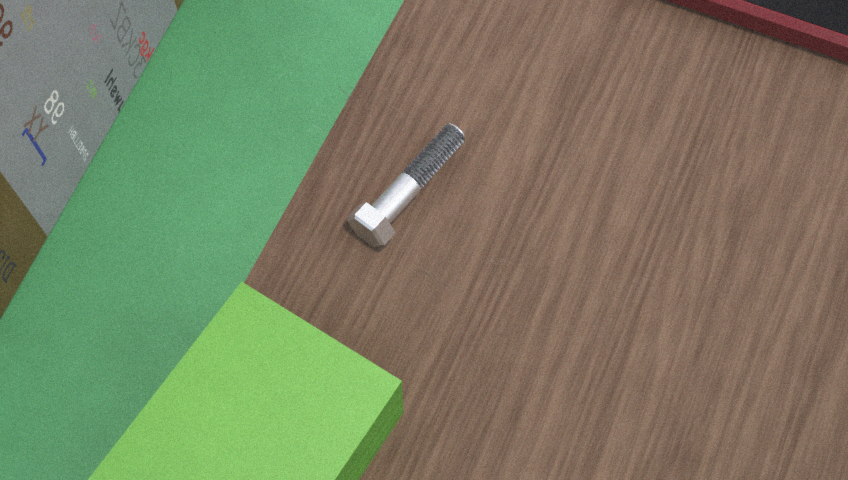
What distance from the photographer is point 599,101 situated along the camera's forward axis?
0.26 meters

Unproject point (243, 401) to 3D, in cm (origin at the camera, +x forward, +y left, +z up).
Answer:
(20.2, 3.4, -3.0)

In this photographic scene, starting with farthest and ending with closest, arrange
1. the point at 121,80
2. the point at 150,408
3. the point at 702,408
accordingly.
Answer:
the point at 121,80 → the point at 702,408 → the point at 150,408

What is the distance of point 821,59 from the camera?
0.26 m

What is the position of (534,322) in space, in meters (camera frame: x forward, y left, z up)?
(0.231, -0.024, -0.018)

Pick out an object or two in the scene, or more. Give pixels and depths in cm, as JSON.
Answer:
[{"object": "bolt", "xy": [404, 188], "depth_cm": 23.7}]

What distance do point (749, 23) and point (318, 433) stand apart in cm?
14.6

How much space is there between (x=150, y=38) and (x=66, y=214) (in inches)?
1.85

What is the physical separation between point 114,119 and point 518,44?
98mm

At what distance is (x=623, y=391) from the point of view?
8.86 inches

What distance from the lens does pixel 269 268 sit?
0.24 metres

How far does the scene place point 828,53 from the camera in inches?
10.18

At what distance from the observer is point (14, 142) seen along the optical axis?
21.4cm

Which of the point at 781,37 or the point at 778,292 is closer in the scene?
the point at 778,292

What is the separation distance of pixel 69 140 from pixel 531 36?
0.364ft

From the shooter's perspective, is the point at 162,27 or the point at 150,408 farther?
the point at 162,27

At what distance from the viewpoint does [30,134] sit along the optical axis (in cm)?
21.9

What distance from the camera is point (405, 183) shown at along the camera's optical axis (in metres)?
0.24
